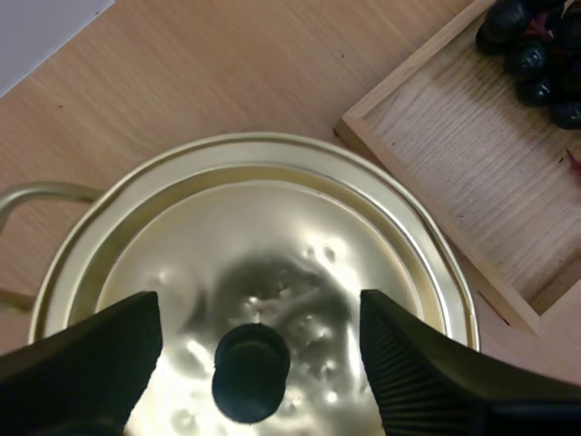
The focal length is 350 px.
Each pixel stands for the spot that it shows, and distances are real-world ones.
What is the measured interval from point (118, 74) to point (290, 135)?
0.139 meters

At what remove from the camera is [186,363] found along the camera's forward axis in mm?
132

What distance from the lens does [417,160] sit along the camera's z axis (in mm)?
207

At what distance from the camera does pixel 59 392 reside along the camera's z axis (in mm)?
70

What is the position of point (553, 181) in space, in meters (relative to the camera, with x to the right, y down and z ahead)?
(0.153, -0.022, 0.209)

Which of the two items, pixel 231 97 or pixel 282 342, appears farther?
pixel 231 97

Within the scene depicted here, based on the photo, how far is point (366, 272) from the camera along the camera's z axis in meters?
0.139

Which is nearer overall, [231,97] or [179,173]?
[179,173]

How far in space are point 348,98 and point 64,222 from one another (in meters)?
0.184

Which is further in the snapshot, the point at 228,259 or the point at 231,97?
the point at 231,97

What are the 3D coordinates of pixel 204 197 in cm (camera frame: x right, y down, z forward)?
(-3.6, -0.8, 14.0)

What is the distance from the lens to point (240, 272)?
136 mm

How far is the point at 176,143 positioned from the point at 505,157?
196 mm

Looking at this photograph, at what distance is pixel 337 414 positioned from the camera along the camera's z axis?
0.438 ft

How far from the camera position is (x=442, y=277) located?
0.138 meters

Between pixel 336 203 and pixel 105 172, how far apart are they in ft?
0.480

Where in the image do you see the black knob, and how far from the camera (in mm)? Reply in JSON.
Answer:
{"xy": [251, 374], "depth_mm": 108}

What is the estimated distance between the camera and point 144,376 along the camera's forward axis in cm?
10.7
